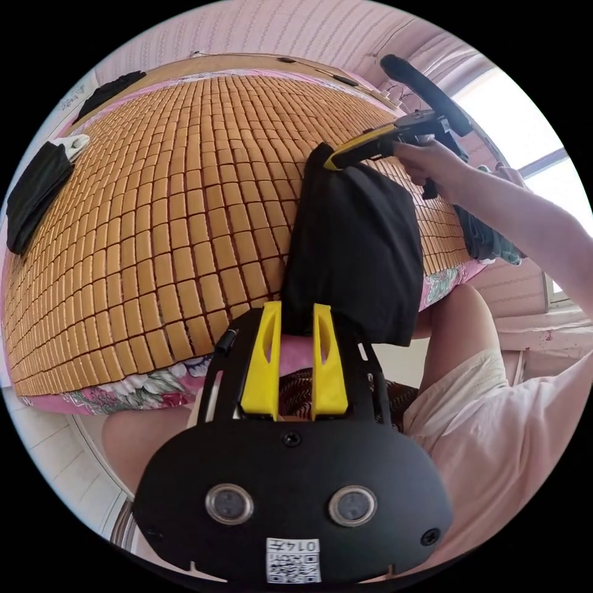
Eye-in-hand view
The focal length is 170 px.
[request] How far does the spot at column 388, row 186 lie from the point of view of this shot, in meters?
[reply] roughly 0.236 meters
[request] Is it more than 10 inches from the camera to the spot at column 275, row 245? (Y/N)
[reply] N
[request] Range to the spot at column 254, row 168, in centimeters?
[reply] roughly 18.6 centimeters
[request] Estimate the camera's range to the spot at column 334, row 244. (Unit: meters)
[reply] roughly 0.189 meters
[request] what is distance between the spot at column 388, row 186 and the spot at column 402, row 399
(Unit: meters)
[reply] roughly 0.426 meters
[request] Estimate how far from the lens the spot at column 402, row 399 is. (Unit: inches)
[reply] roughly 12.1 inches
